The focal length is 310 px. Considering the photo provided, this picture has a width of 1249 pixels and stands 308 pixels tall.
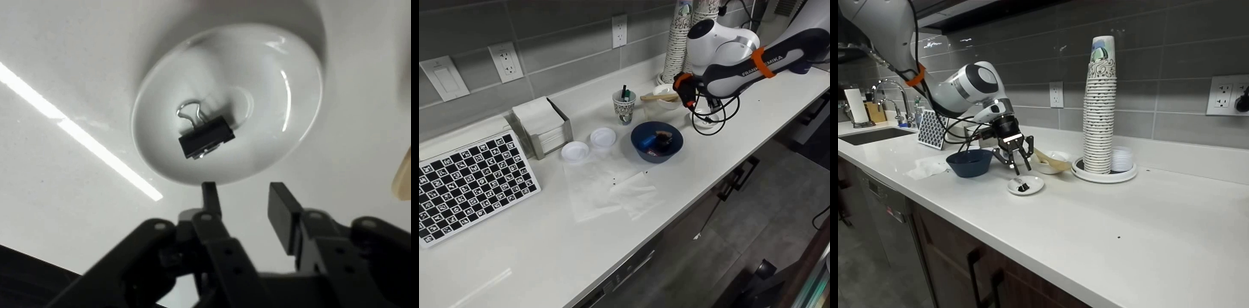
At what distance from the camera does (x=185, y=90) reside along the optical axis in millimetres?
182

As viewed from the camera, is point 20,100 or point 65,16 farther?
point 20,100

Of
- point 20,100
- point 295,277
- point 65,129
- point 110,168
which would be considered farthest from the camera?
point 110,168

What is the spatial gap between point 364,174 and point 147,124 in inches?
9.13

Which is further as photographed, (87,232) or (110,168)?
(87,232)

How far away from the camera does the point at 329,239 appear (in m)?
0.10

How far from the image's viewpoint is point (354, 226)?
118mm

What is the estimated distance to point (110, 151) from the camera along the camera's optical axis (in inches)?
8.29

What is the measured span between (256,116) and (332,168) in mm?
124

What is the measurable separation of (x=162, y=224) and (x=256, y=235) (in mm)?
35

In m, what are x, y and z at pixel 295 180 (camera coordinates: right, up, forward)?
(0.082, -0.025, 0.293)

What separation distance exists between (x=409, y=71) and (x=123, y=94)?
195 millimetres

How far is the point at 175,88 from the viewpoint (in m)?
0.18

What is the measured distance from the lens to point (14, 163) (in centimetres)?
19.6

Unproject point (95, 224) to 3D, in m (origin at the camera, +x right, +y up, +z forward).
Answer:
(-0.094, -0.060, 0.265)

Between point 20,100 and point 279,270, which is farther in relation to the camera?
point 20,100

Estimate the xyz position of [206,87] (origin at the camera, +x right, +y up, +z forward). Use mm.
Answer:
(0, 39, 185)

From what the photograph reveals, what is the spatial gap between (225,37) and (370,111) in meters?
0.14

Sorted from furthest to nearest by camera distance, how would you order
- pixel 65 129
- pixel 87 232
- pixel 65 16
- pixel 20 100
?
1. pixel 87 232
2. pixel 65 129
3. pixel 20 100
4. pixel 65 16

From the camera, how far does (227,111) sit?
0.20m

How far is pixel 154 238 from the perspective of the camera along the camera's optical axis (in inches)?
4.20

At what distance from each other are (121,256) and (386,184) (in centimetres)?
32.6

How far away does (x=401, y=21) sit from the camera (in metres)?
0.19
